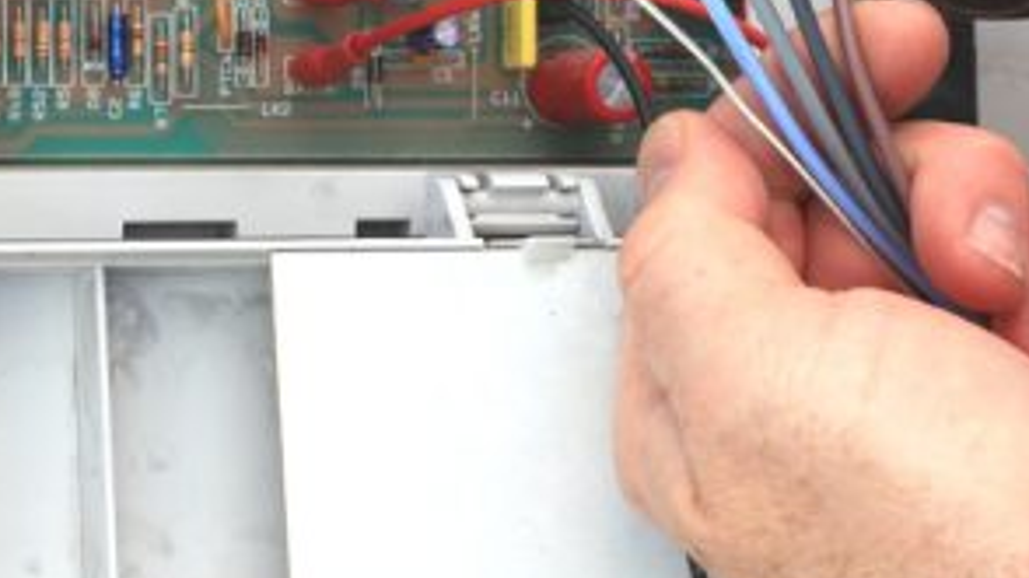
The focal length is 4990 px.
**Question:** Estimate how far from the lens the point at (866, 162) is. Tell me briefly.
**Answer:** Looks like 88.6 cm.

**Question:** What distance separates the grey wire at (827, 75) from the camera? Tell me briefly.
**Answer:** The grey wire at (827, 75) sits about 89.1 cm away.

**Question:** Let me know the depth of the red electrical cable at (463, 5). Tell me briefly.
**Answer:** 97.3 cm.

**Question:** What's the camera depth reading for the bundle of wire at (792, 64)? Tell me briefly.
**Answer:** 88.9 cm from the camera.

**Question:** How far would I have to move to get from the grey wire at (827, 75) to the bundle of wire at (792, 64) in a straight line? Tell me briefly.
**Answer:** approx 0.7 cm

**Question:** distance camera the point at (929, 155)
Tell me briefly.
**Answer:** The camera is 88.8 cm from the point at (929, 155).

